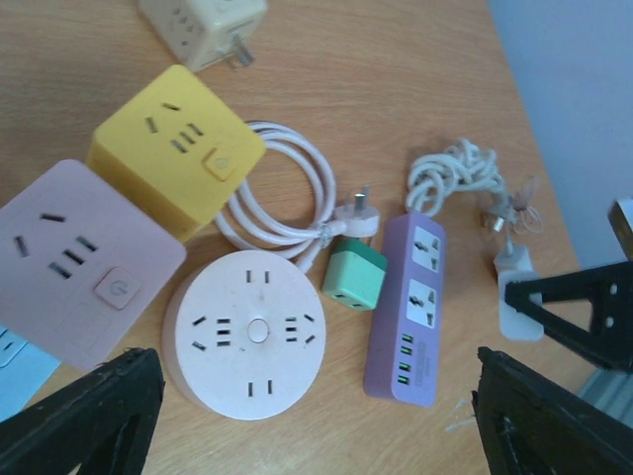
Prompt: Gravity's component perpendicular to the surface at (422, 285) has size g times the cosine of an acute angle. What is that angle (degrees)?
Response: 0

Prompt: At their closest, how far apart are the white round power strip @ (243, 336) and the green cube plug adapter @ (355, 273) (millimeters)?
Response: 25

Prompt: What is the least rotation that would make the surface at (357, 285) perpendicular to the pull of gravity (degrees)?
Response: 5

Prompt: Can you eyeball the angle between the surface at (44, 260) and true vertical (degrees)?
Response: 90

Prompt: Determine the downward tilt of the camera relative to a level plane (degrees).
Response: 52

